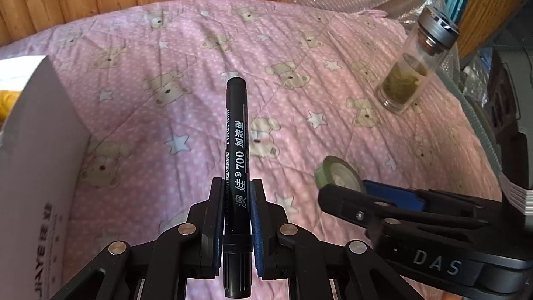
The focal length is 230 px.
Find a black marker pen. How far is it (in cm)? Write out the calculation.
Position in the image: (236, 140)
Edges: (224, 187), (249, 187)
Apparent size = 249 − 224 = 25 px
Physical size ≈ 1.3 cm
Depth = focal length × physical size / apparent size = 230 × 1.3 / 25 = 12.0 cm
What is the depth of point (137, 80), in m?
0.286
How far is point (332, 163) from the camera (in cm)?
16.0
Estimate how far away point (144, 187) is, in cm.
20.6
